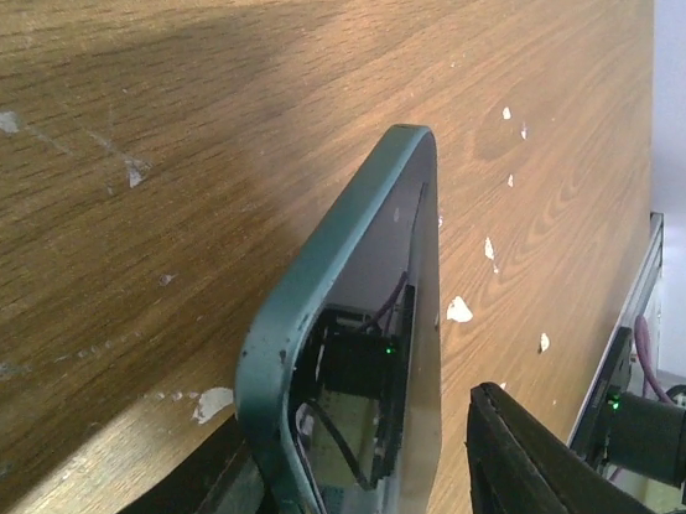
[request] From the tips of the fingers, how far is it to the phone located at x=333, y=482?
A) 4.4 cm
B) 0.9 cm
C) 2.0 cm
D) 0.4 cm
[reply] C
